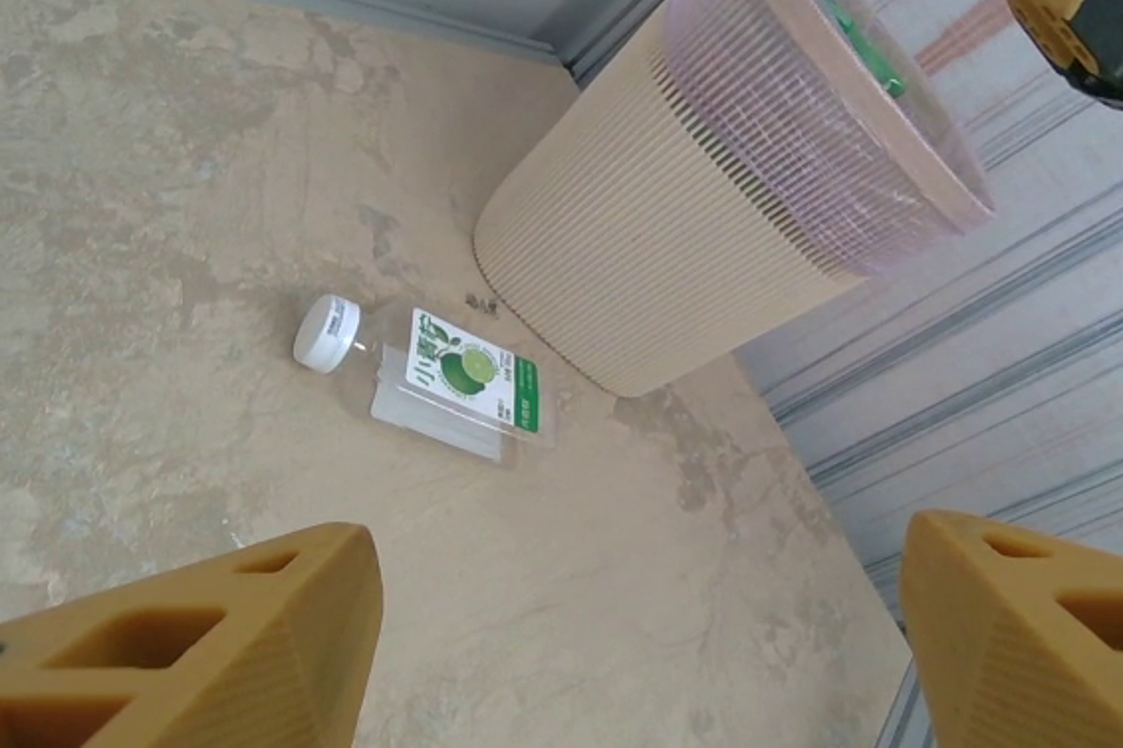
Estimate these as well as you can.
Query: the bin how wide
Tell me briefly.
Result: That'd be about 7.9 in.
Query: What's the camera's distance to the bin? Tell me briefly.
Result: Roughly 18.3 in.
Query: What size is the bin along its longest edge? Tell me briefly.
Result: around 14.2 in
